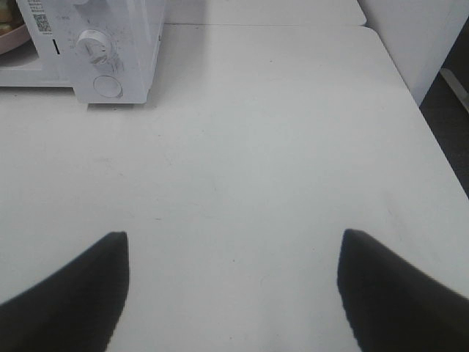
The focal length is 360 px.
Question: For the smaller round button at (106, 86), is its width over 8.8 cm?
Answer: no

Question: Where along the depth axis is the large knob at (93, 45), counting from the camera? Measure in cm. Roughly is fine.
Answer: 42 cm

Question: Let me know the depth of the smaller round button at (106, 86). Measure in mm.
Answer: 484 mm

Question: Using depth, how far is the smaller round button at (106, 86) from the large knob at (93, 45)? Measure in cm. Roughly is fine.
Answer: 7 cm

